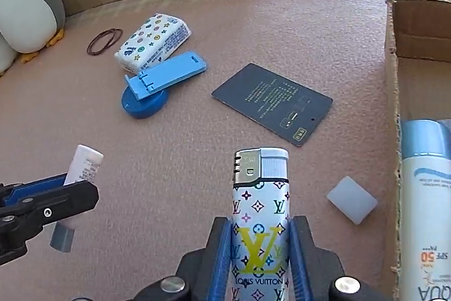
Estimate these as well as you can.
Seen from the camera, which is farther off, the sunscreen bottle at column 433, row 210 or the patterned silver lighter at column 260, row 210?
The sunscreen bottle is farther.
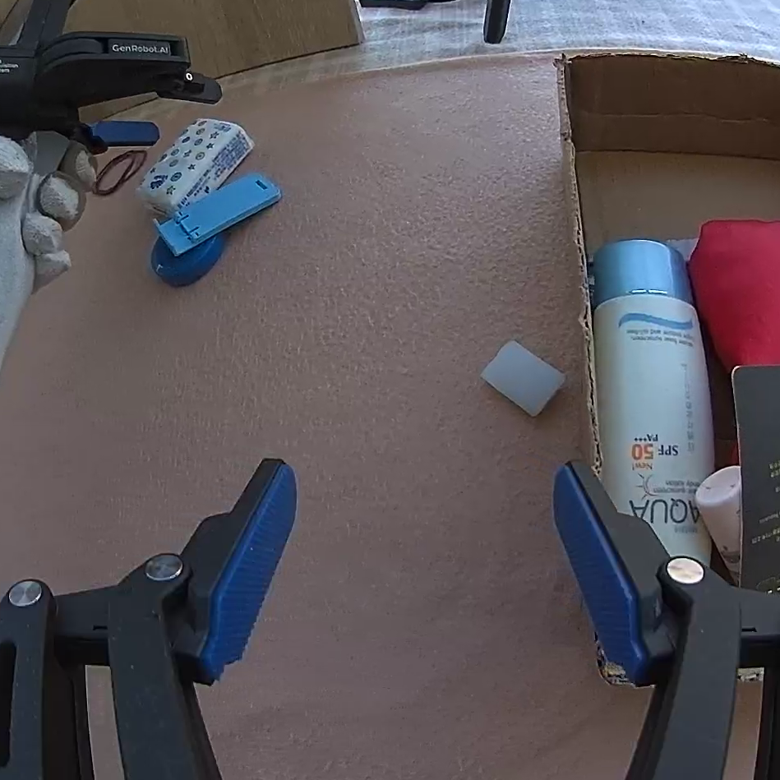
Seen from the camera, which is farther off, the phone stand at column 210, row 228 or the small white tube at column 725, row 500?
The phone stand is farther.
